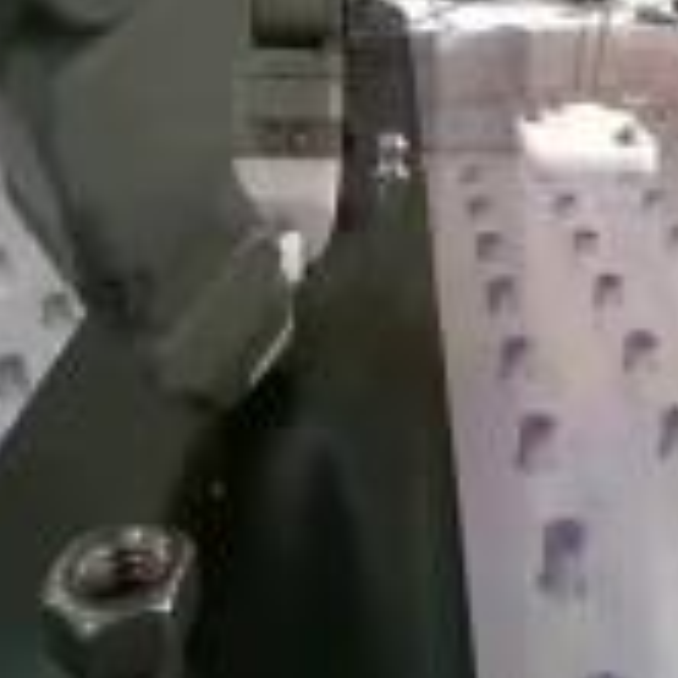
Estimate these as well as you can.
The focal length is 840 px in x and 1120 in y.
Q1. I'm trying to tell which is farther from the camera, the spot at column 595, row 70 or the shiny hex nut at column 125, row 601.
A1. The spot at column 595, row 70

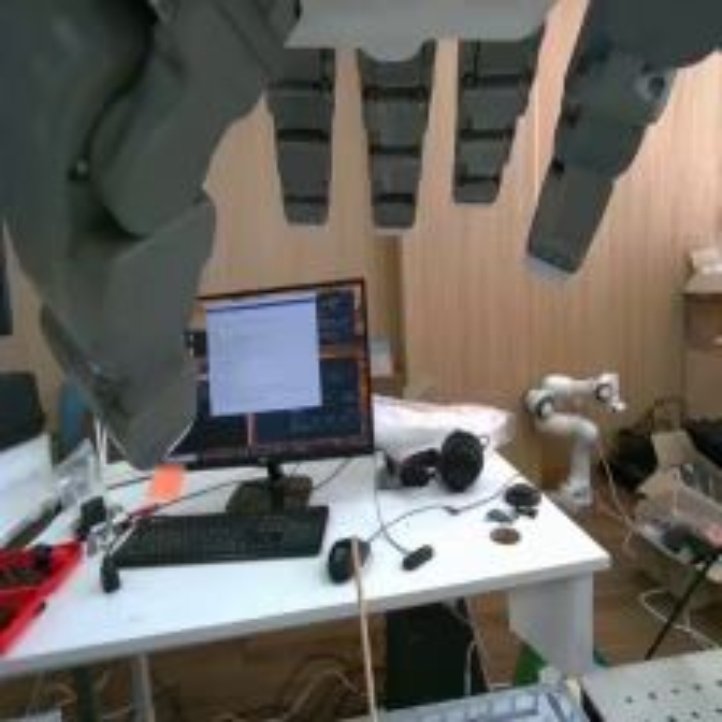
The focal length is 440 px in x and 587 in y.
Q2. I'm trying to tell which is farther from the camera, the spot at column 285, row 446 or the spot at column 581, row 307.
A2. The spot at column 581, row 307

